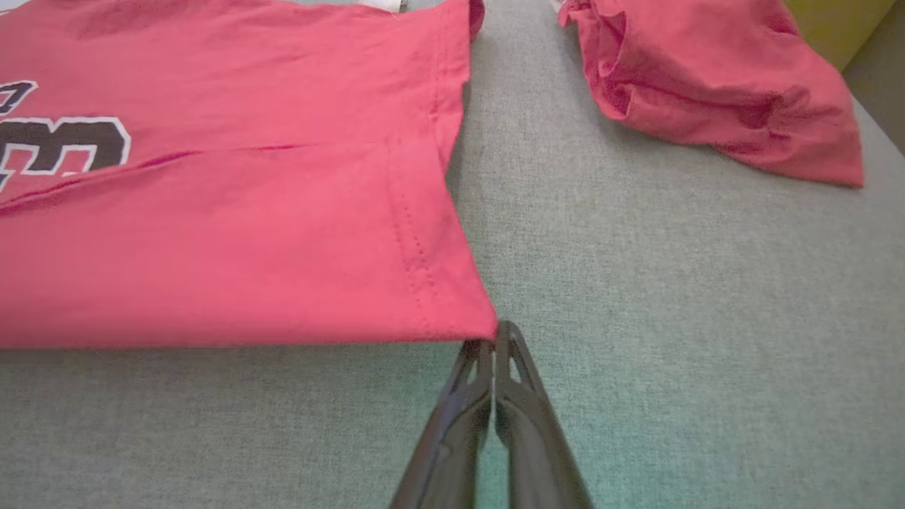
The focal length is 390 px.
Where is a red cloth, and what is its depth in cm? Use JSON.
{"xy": [706, 74], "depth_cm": 17.5}
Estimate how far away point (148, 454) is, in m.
0.12
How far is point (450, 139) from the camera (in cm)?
16.5
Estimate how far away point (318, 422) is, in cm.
12.7
